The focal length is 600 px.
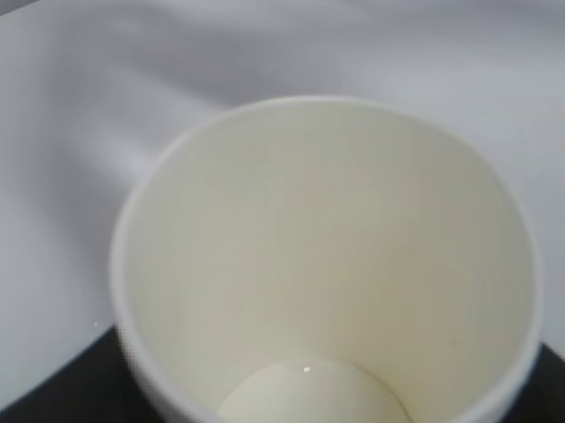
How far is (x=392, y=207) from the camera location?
4.64 inches

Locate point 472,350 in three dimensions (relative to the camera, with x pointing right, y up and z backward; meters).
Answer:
(0.035, -0.026, -0.111)

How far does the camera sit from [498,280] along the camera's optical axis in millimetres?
98

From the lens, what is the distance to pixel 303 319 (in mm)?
146

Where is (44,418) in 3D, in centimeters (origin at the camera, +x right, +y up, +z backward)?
(-3.0, -2.6, -8.0)

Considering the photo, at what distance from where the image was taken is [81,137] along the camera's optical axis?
0.905 feet

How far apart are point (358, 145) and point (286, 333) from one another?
2.24 inches

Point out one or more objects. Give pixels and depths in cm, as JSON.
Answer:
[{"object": "cup", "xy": [326, 287], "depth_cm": 13.8}]

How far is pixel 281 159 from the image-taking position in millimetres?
114

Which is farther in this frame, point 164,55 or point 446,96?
point 164,55

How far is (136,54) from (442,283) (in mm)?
263

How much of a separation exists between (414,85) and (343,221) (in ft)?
0.616

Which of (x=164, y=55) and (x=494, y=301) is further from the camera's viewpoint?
(x=164, y=55)

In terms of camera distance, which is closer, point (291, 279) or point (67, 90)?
point (291, 279)

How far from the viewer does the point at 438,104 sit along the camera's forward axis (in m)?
0.279

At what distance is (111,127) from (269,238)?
0.585 feet

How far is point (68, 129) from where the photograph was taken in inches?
11.04

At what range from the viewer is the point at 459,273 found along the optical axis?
0.359 feet
